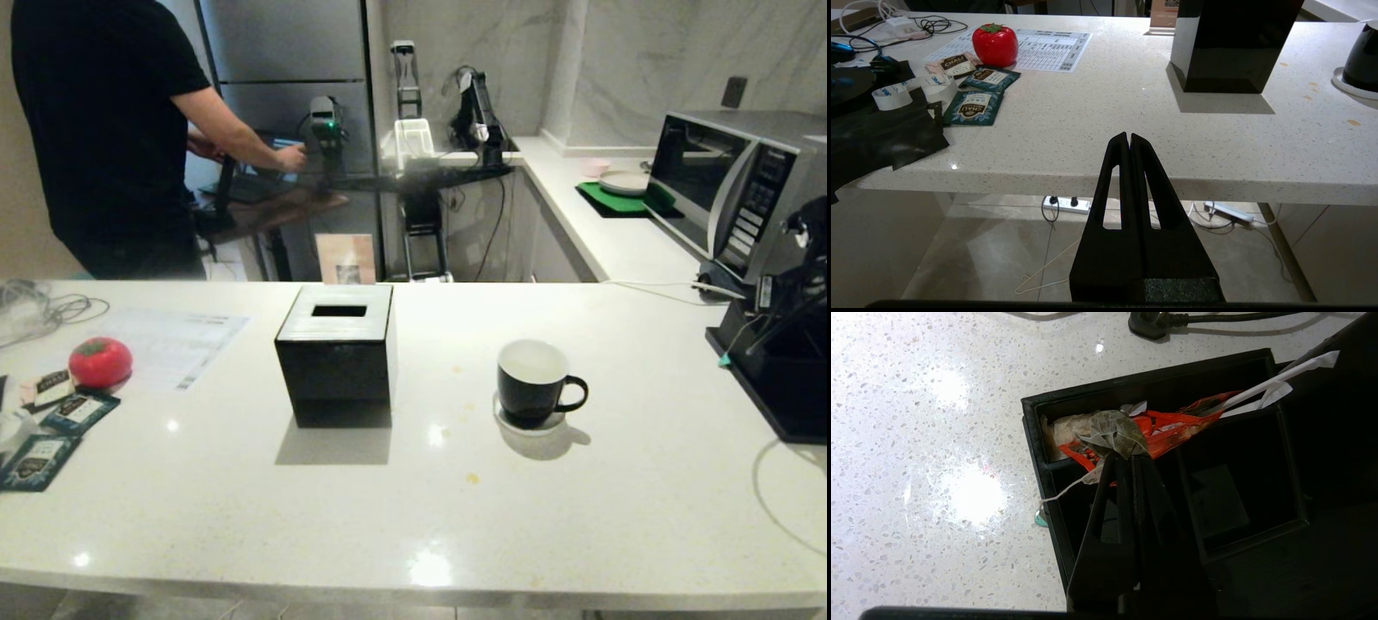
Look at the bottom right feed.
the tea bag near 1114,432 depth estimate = 13 cm.
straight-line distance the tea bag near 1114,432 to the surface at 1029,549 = 13 cm.
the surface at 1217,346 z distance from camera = 29 cm.
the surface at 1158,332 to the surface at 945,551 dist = 27 cm.
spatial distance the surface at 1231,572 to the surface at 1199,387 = 15 cm.
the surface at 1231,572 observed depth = 22 cm.
